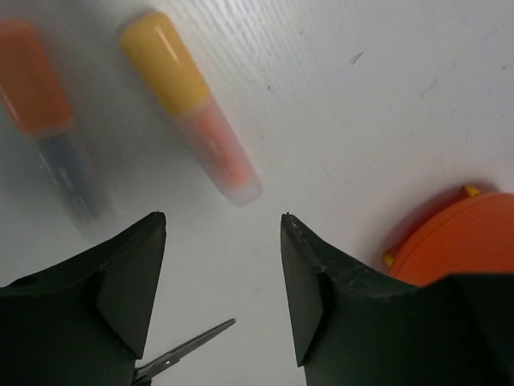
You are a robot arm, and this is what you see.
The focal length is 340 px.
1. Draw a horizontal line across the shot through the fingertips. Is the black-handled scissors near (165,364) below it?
Yes.
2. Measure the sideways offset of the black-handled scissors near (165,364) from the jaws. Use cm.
Close to 5.6 cm left.
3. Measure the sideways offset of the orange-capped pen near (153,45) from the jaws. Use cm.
Close to 2.9 cm left.
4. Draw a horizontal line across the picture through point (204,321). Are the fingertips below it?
No.
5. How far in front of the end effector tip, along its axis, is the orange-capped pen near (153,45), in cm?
5.3 cm forward.
